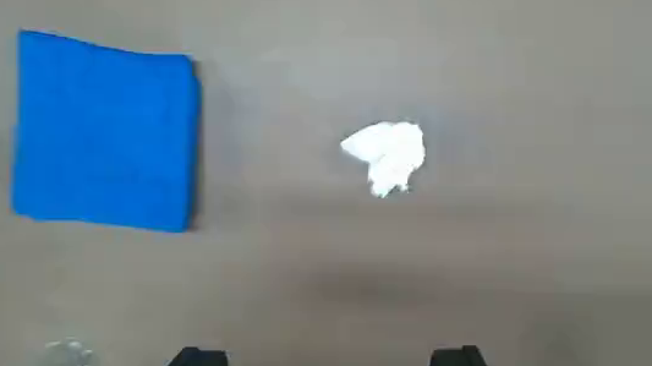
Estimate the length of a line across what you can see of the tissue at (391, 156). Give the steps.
Physical size ≈ 7.8 cm
Edges: (373, 124), (408, 187)
Size in the image = √((408 − 373)² + (187 − 124)²) = 72 px
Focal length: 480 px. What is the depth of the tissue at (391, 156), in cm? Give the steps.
Depth = focal length × physical size / size in the image = 480 × 7.8 / 72 = 52.0 cm
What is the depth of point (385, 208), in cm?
52.7
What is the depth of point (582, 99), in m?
0.51
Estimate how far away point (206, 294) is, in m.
0.54
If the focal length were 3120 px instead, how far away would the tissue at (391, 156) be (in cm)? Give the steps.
Depth = focal length × physical size / size in the image = 3120 × 7.8 / 72 = 338.0 cm
